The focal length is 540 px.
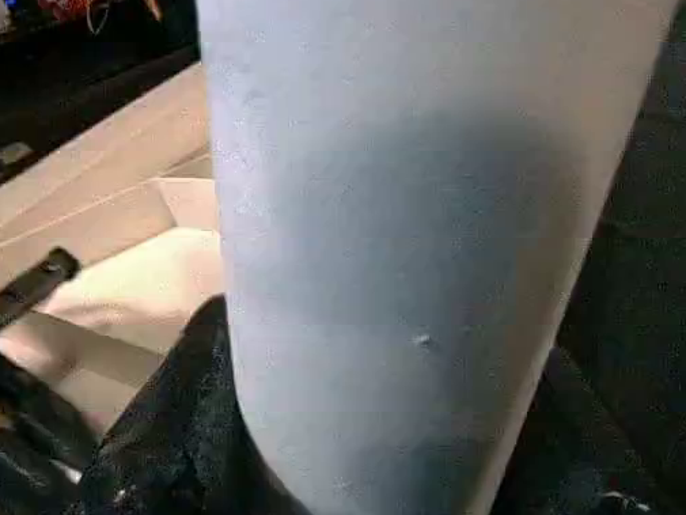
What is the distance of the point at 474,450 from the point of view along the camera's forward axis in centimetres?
6.5

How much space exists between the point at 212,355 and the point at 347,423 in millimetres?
22

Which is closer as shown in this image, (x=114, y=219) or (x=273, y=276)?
(x=273, y=276)

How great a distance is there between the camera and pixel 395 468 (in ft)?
0.206

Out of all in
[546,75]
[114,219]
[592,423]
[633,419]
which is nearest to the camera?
[546,75]

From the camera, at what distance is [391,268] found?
0.171 feet

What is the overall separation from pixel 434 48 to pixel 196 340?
4.9 centimetres

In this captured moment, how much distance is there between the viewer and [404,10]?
0.043 metres

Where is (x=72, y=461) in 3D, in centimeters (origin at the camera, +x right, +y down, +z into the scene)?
(-11.0, 8.3, 20.8)

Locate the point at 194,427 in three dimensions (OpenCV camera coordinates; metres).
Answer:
(-0.017, 0.020, 0.062)

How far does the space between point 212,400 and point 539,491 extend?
0.146 ft

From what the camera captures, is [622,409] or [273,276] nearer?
[273,276]

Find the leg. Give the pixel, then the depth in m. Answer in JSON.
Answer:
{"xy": [429, 227], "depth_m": 0.050}

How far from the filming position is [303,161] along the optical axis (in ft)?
0.162

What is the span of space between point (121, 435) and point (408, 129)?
4.6 cm

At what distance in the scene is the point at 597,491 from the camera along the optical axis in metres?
0.061

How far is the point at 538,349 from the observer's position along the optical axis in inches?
2.40

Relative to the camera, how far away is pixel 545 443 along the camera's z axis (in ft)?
0.230
